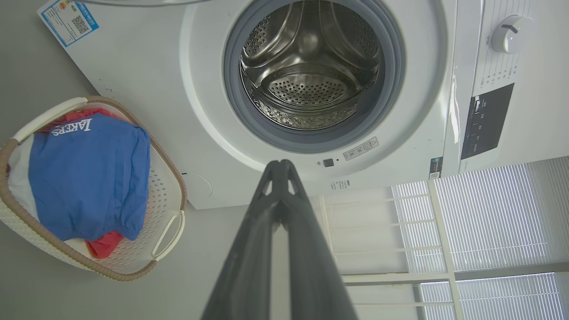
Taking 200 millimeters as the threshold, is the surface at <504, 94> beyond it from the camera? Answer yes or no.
yes

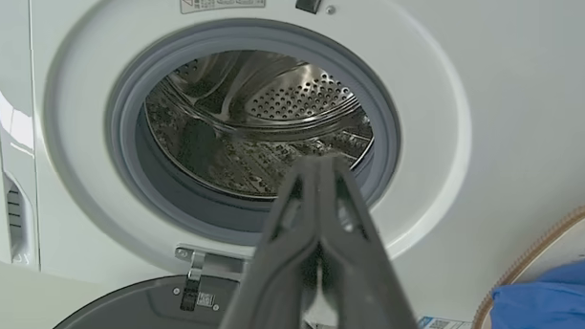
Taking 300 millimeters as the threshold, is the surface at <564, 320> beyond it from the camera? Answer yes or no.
yes

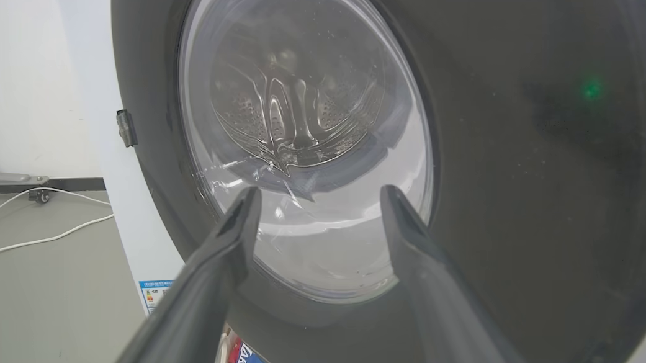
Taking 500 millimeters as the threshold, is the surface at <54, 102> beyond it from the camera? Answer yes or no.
yes

